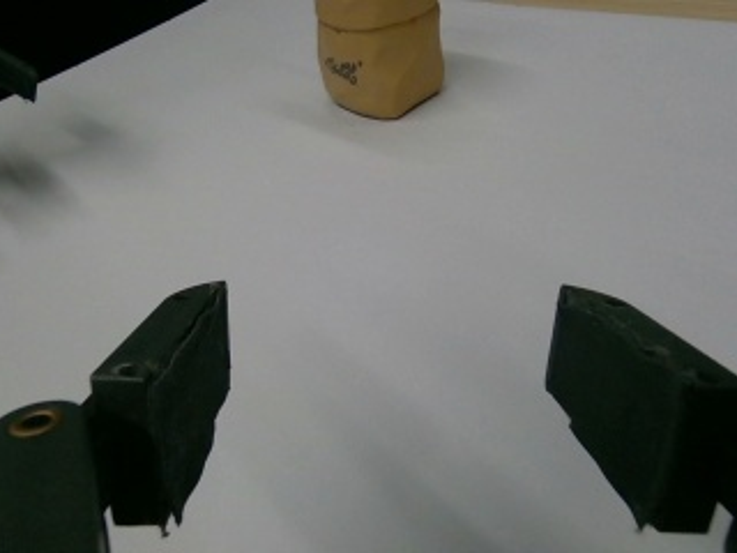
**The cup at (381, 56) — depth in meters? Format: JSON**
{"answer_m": 0.296}

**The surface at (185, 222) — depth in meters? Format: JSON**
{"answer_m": 0.291}

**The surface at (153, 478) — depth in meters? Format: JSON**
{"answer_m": 0.068}

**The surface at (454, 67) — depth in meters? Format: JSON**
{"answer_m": 0.362}

